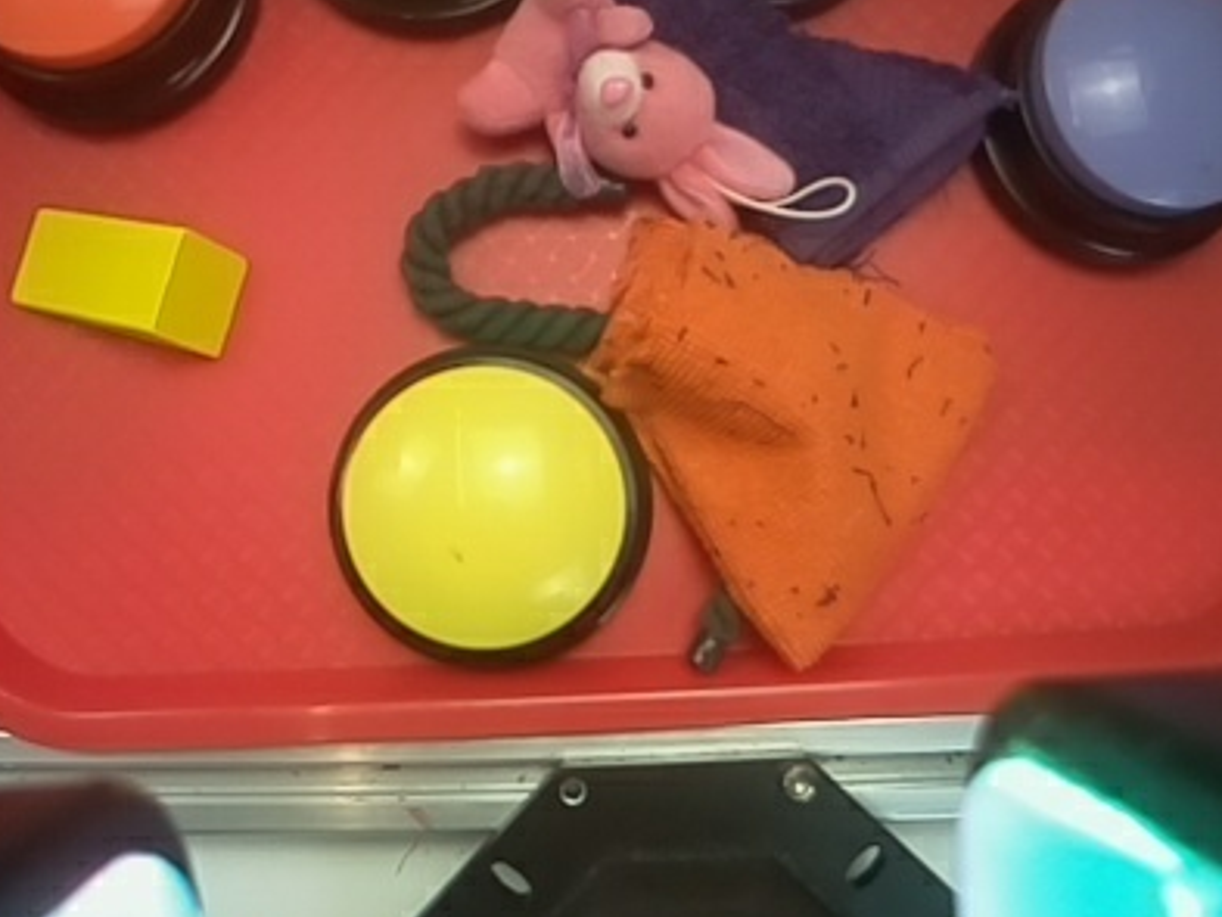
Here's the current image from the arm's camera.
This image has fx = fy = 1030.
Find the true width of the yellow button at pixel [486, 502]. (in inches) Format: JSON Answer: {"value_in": 3.2}
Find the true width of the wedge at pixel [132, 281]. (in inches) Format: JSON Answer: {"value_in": 1.2}
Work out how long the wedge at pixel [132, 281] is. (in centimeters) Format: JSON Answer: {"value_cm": 6.5}
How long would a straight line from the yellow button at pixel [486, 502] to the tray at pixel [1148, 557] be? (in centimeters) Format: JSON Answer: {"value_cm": 19.4}
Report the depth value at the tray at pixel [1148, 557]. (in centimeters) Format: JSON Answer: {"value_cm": 29.5}
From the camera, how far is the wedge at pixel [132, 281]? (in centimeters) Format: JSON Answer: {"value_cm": 27.0}
